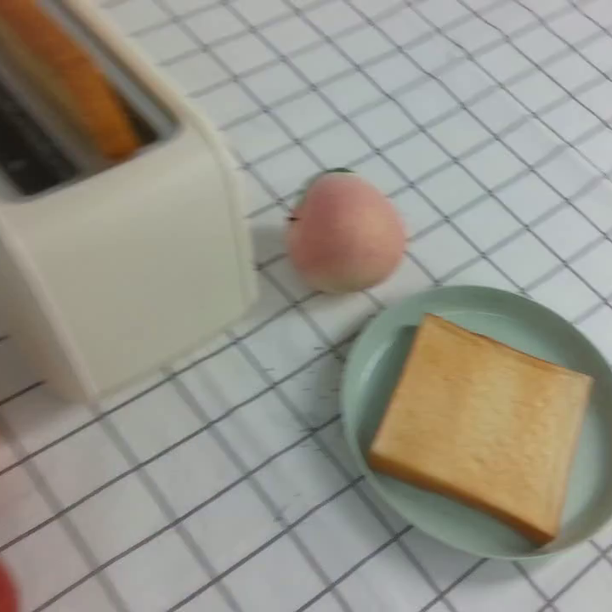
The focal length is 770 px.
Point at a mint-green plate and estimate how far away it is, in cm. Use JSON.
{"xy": [497, 313], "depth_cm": 52.4}
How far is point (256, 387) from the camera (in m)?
0.48
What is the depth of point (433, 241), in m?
0.57
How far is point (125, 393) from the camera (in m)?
0.47
